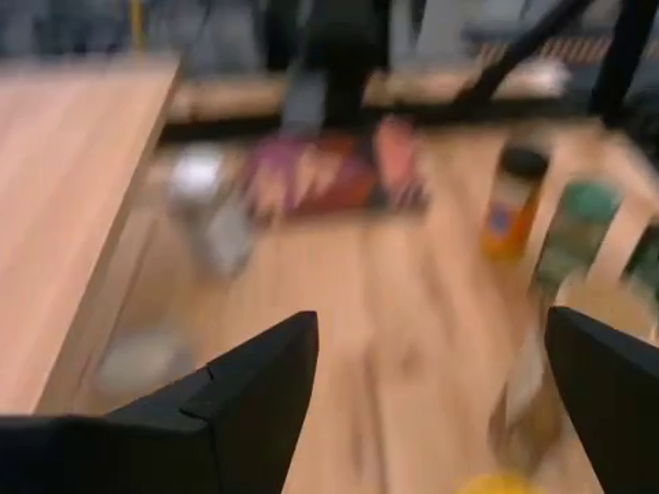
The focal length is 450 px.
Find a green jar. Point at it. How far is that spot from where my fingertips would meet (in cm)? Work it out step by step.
Where the fingertips would meet: pixel (439, 329), depth ≈ 11.0 cm
Green jar: pixel (588, 207), depth ≈ 33.4 cm
Forward = object depth - fingertip depth = 33.4 - 11.0 = 22.4 cm
Right of the fingertips ≈ 13.3 cm
Down from the fingertips ≈ -5.2 cm
Straight-line distance = √(forward² + right² + down²) = √(22.4² + 13.3² + (-5.2)²) = 26.6 cm
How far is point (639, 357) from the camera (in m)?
0.076
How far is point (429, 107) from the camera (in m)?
0.617
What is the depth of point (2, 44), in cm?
200.5
